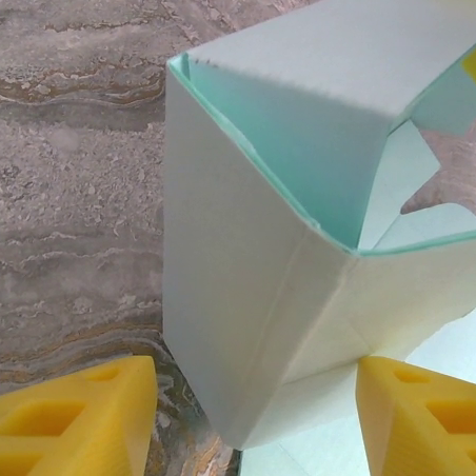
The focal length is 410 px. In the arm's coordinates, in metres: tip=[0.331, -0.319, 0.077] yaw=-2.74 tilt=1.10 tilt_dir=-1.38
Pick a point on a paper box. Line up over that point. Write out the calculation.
Paper box: pixel (298, 273)
Going straight down, the gripper lands at: (256, 379)
Error right in the image ≈ -0.009 m (measured in the arm's xy plane; from this camera angle, the point appears right of the landing spot)
Error up in the image ≈ 0.005 m
Image right, in the arm's axes = (cos(yaw), sin(yaw)) = (cos(-2.74), sin(-2.74)) = (-0.920, -0.391)
Image up, in the arm's axes = (-sin(yaw), cos(yaw)) = (0.391, -0.920)
Move = error right * image right + error up * image up = -0.009 * (-0.920, -0.391) + 0.005 * (0.391, -0.920) = (0.010, -0.001) m
New position = tip + move = (0.331, -0.319) + (0.010, -0.001) = (0.341, -0.320) m
Distance to move = sqrt(0.010^2 + (-0.001)^2) = 0.010 m
Lined up already (within 0.02 m)? 0.010 < 0.02, so yes
